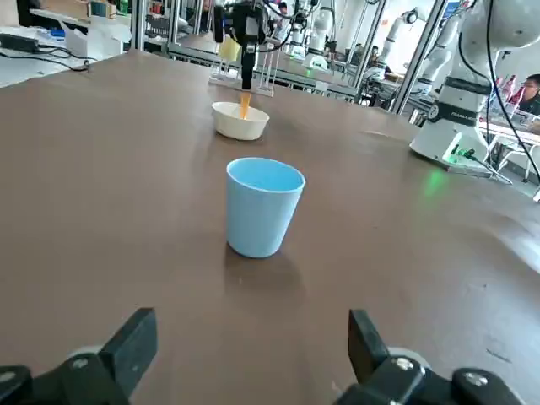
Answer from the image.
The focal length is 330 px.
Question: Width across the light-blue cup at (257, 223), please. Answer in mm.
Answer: Looks like 65 mm.

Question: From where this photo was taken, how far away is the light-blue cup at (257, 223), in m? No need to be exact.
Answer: The depth is 0.30 m.

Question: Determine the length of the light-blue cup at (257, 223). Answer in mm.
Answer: I'd guess 102 mm.

